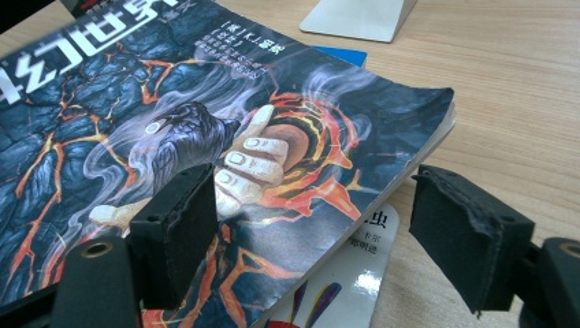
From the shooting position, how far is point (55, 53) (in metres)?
0.195

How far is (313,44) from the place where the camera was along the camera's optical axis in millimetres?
243

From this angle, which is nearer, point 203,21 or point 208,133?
point 208,133

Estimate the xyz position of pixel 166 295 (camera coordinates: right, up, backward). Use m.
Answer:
(-0.026, -0.028, -0.062)

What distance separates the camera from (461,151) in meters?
0.159

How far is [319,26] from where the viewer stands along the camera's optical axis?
0.254 metres

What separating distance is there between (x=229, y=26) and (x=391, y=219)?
142 mm

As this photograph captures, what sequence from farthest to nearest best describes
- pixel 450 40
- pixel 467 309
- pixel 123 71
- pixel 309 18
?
pixel 309 18, pixel 450 40, pixel 123 71, pixel 467 309

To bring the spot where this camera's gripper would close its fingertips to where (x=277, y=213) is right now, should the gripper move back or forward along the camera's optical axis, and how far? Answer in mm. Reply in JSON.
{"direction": "back", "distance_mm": 21}

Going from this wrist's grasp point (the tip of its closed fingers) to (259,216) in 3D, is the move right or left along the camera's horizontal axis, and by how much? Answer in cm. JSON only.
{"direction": "left", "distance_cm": 1.8}

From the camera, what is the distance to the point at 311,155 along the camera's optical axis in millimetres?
100

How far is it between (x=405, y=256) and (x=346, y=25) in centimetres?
19.3

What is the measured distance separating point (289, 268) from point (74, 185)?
90mm

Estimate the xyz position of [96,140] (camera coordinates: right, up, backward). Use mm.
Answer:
(-86, 11, -132)

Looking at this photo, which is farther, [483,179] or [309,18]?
[309,18]

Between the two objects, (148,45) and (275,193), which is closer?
(275,193)

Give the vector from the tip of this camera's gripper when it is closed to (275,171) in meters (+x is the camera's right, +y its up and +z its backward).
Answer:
(-0.013, 0.004, 0.013)

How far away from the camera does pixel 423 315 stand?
12.0cm

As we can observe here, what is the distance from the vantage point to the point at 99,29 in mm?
204

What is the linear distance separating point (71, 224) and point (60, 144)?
0.187 ft

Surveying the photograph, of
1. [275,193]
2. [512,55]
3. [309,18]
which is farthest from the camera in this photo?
[309,18]

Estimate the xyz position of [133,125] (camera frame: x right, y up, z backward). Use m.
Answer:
(-0.071, 0.018, -0.135)

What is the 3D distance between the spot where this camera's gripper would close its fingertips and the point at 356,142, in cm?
2.3

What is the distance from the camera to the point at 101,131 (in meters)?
0.136

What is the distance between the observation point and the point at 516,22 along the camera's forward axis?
0.208 metres

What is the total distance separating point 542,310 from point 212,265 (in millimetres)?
76

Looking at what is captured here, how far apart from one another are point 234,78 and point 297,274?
98 mm
